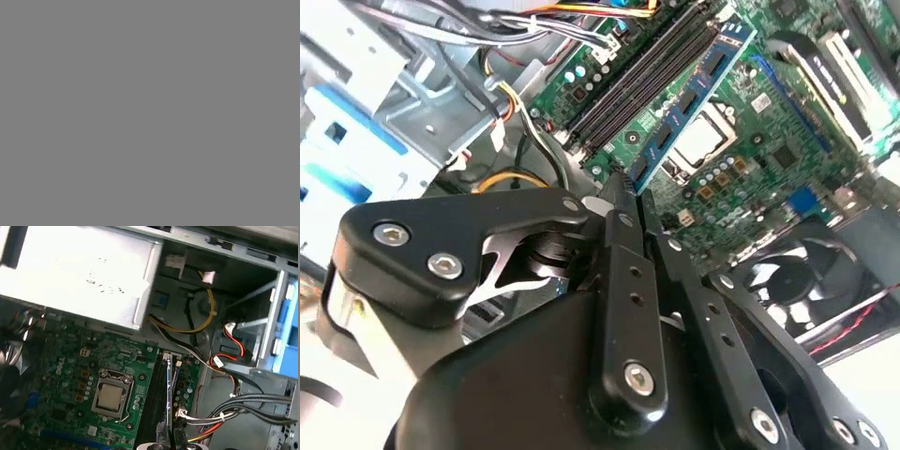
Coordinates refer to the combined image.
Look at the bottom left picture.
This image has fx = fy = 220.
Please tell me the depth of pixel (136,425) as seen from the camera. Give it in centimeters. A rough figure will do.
33 cm

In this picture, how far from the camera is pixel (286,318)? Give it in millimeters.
186 mm

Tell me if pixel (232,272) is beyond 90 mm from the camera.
yes

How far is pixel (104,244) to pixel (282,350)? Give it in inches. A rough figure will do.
7 in

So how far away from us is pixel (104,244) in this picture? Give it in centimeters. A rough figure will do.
19 cm

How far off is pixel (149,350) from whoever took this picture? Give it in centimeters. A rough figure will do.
33 cm

